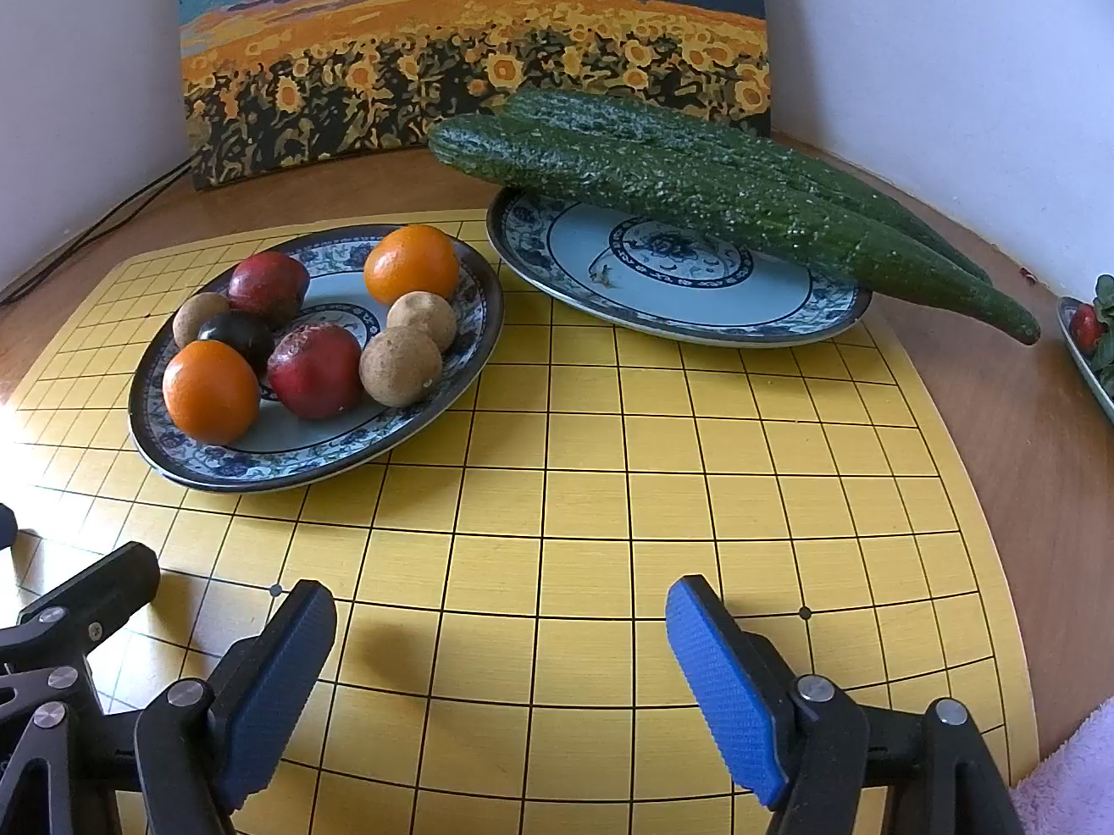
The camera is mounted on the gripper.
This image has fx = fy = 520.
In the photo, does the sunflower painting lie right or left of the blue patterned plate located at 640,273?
left
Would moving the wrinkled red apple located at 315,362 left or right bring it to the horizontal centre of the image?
right
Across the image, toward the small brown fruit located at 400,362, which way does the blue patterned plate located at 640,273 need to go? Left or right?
left
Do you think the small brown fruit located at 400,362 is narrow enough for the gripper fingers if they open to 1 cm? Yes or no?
no
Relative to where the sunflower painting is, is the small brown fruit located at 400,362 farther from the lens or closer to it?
closer
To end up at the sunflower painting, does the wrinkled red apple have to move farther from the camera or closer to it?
farther
